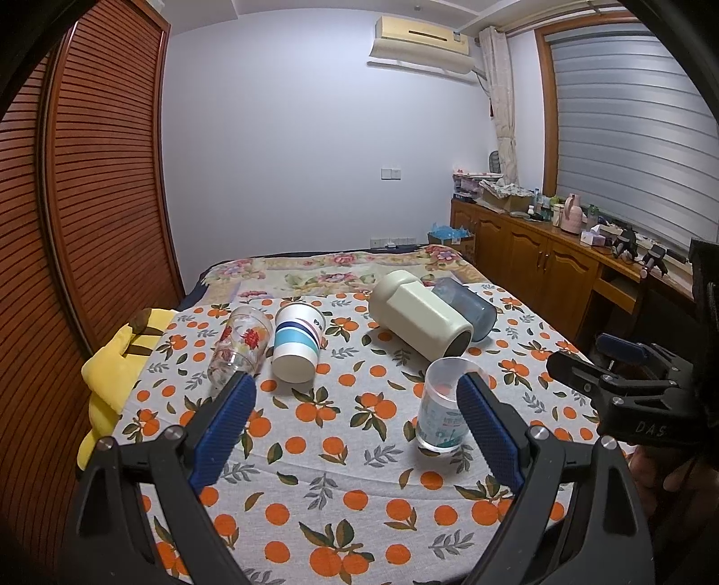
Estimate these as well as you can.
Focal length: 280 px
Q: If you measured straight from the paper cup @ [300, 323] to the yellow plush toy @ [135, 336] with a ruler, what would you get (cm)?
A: approx. 49.3cm
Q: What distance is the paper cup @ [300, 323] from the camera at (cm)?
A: approx. 32.6cm
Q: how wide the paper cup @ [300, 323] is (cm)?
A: approx. 5.4cm
